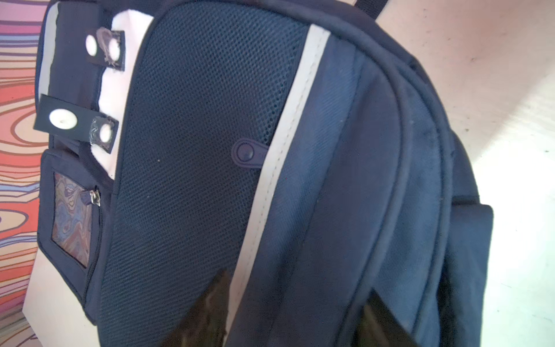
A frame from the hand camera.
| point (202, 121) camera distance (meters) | 0.108 |
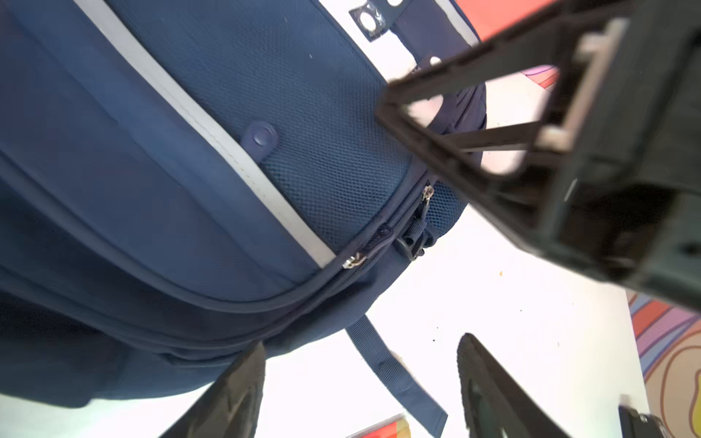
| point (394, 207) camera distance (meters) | 0.144 |
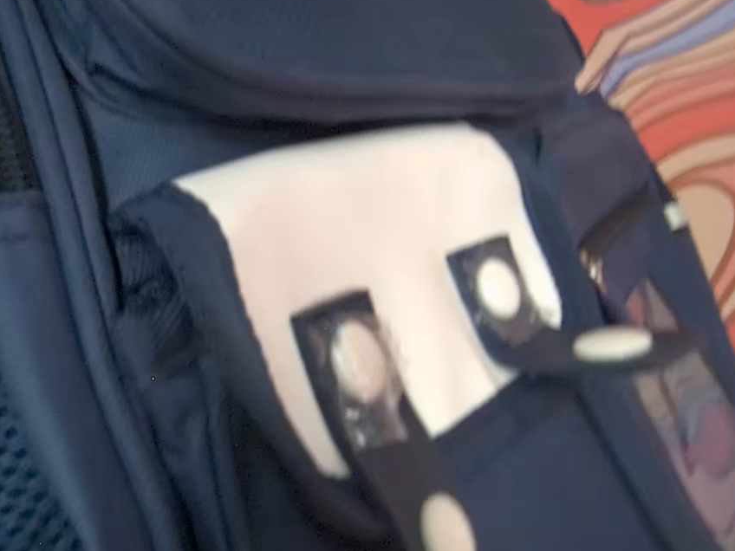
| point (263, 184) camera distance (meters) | 0.113 |
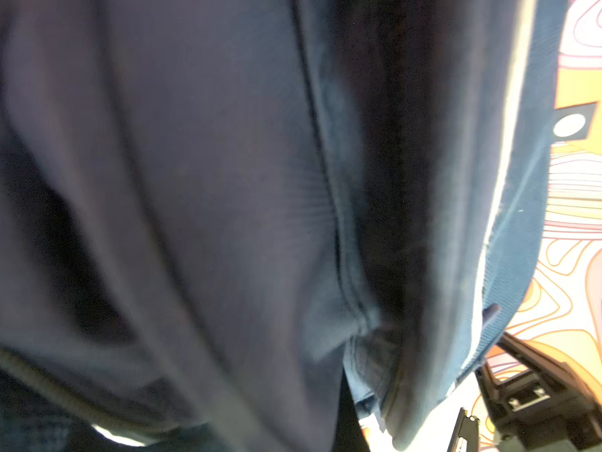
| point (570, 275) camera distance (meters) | 0.614 |
